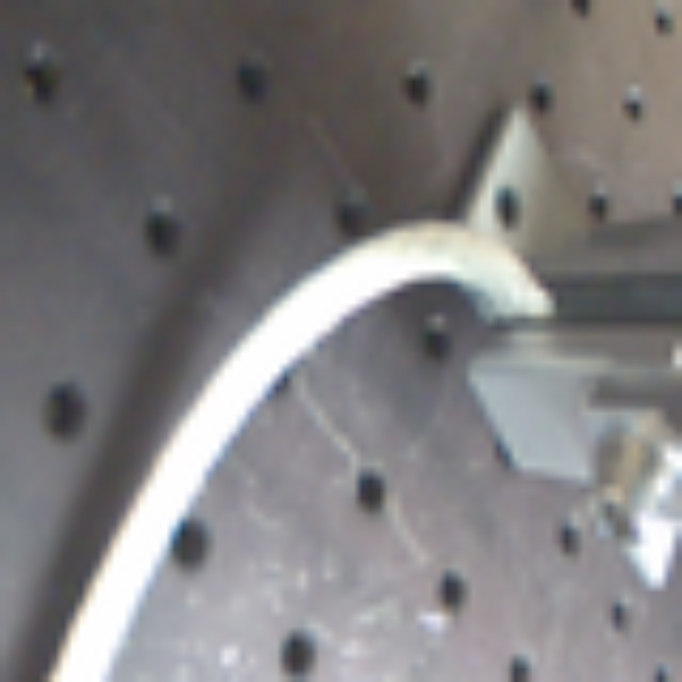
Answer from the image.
Find the distance between the spot at pixel (379, 447) and the camera. Roughly is fine. Don't use digits. Six inches
Find the distance between the spot at pixel (29, 456) and the camera. Roughly is fine. Don't use digits. Five inches
which one closer to camera, the spot at pixel (46, 311) or the spot at pixel (677, 106)? The spot at pixel (46, 311)
Quick one: the spot at pixel (490, 481) nearer the lens than the spot at pixel (106, 515)? No
